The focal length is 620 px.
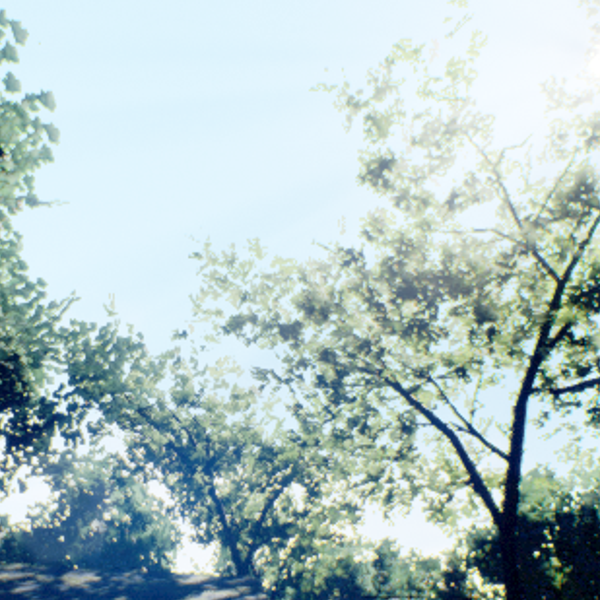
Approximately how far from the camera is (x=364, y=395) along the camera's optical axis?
3061 cm

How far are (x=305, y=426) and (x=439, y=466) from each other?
7.00 meters

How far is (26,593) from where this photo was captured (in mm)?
11957

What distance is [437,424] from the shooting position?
2476 centimetres

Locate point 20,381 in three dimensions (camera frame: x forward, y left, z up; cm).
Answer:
(2345, 1133, -325)

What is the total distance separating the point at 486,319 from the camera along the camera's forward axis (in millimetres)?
24724

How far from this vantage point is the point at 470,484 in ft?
85.3

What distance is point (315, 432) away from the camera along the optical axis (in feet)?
103

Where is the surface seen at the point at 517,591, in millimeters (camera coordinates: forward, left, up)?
(22551, -7638, -10508)

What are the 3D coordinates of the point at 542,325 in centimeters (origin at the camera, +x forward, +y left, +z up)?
(2463, -845, -119)

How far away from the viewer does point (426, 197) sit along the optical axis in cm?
2418

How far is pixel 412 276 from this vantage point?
25238 millimetres

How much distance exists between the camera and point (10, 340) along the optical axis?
20.6 meters
